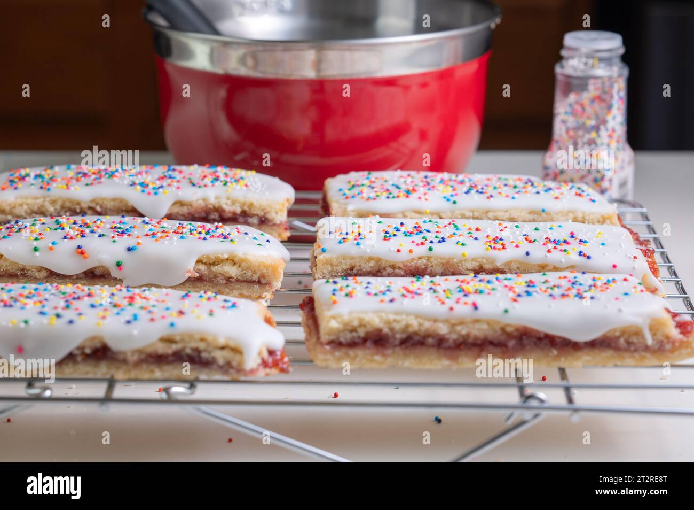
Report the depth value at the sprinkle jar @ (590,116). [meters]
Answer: 0.708
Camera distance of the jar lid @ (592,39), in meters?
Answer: 0.699
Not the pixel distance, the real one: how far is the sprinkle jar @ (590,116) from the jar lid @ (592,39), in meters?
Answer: 0.043
